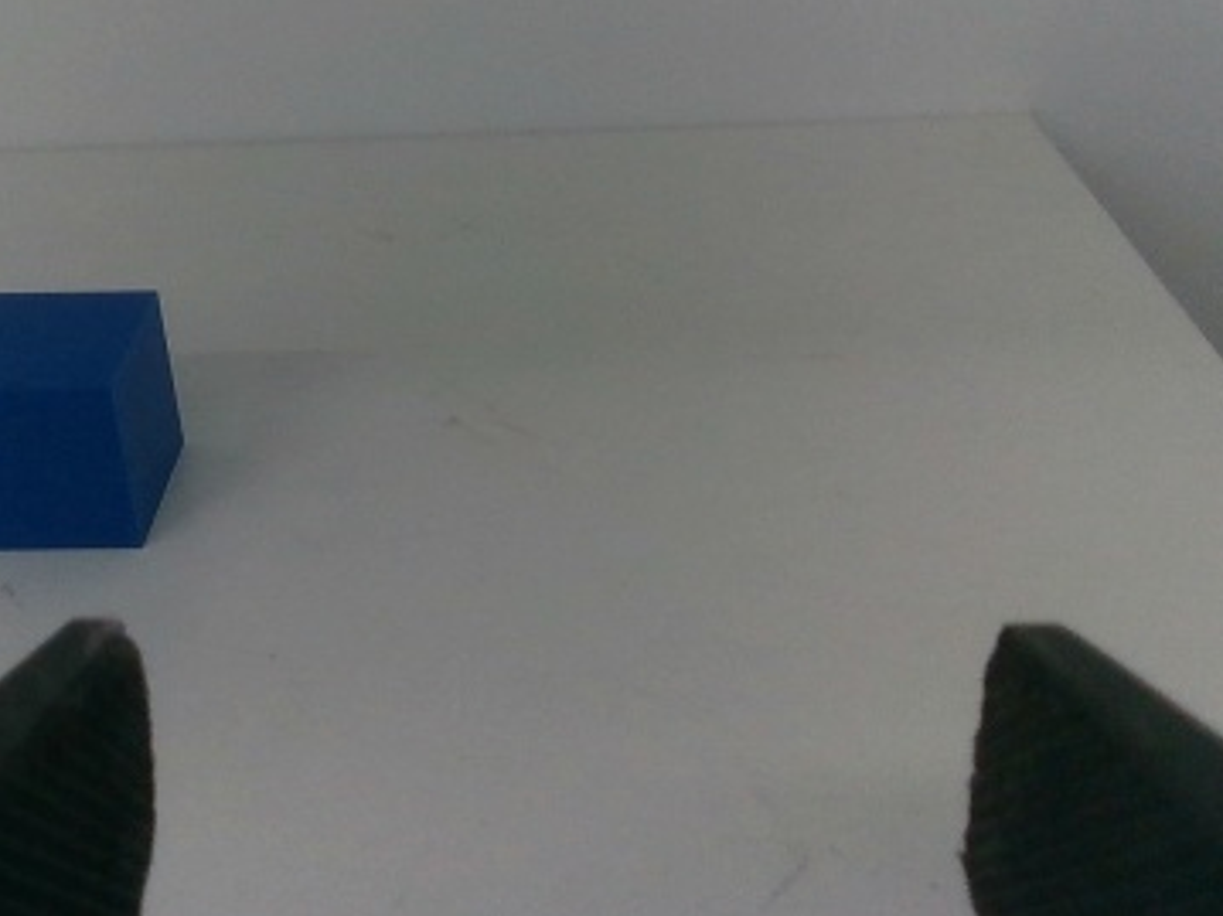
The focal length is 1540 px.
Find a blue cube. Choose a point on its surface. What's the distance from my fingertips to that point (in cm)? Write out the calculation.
Where the fingertips would meet: at (570, 720), depth ≈ 11.9 cm
Blue cube: at (49, 420), depth ≈ 39.0 cm
Forward = object depth - fingertip depth = 39.0 - 11.9 = 27.1 cm
Right of the fingertips ≈ -11.7 cm
Down from the fingertips ≈ -0.4 cm
Distance = √(forward² + right² + down²) = √(27.1² + (-11.7)² + (-0.4)²) = 29.5 cm
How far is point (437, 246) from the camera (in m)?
0.560
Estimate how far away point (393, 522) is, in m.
0.418
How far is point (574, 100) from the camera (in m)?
0.644
